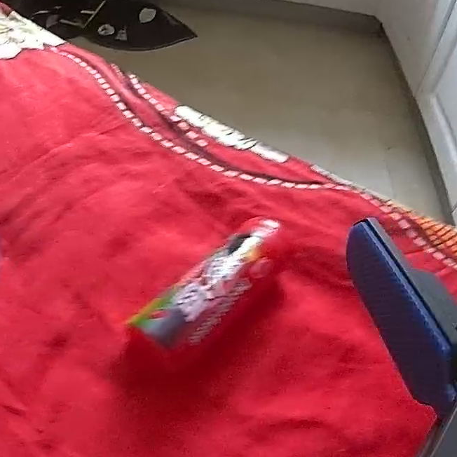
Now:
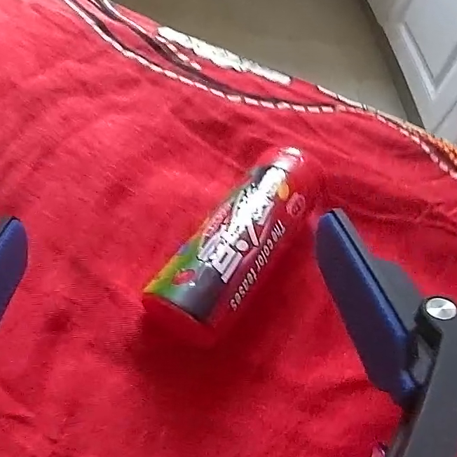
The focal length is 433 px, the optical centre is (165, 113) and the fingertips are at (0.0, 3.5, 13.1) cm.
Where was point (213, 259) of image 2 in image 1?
[183, 303]
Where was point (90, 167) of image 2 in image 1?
[101, 222]
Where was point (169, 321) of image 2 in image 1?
[144, 348]
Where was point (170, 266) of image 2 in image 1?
[150, 306]
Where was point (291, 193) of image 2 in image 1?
[260, 257]
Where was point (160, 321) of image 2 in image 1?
[137, 348]
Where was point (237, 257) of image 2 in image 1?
[204, 303]
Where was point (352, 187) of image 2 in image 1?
[322, 256]
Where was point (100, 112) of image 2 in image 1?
[115, 178]
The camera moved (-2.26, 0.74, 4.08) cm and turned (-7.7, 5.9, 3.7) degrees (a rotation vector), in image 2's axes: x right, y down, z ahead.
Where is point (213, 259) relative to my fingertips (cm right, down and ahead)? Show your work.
Match in image 1: (183, 303)
Lens distortion: large, but it mostly cancels out here
With the camera's turn undone = (183, 303) rotated by (7.7, -5.9, -3.7) degrees = (148, 237)
Shift in x = 148 - 213 = -65 px
Pixels from centre = 148 - 165 = -17 px
Depth = (focal length * move right - pixels from centre * move ahead) / shift = (433 * (-2.26) - (-17) * 4.08) / (-65) = (-978.58 - (-69.36)) / (-65) = -909.22 / (-65) = 14.0 cm
Right of the camera ~ 1.6 cm
Down from the camera ~ 5.0 cm
From the fingertips = (right, down, depth) - fingertips = (1.6, 5.0, 14.0) - (0.0, 3.5, 13.1) = (1.6, 1.5, 0.9) cm
Between the fingers? maybe
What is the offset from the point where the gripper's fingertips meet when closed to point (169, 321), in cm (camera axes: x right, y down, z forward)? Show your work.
Match in image 1: (144, 348)
Lens distortion: large, but it mostly cancels out here
With the camera's turn undone = (144, 348) rotated by (7.7, -5.9, -3.7) degrees = (114, 281)
Shift in x = 114 - 169 = -55 px
Pixels from centre = 114 - 165 = -51 px
Depth = (focal length * move right - pixels from centre * move ahead) / shift = (433 * (-2.26) - (-51) * 4.08) / (-55) = (-978.58 - (-208.08)) / (-55) = -770.5 / (-55) = 14.0 cm
Right of the camera ~ 0.2 cm
Down from the camera ~ 7.3 cm
From the fingertips = (right, down, depth) - fingertips = (0.2, 7.3, 14.0) - (0.0, 3.5, 13.1) = (0.2, 3.8, 0.9) cm
Between the fingers? no
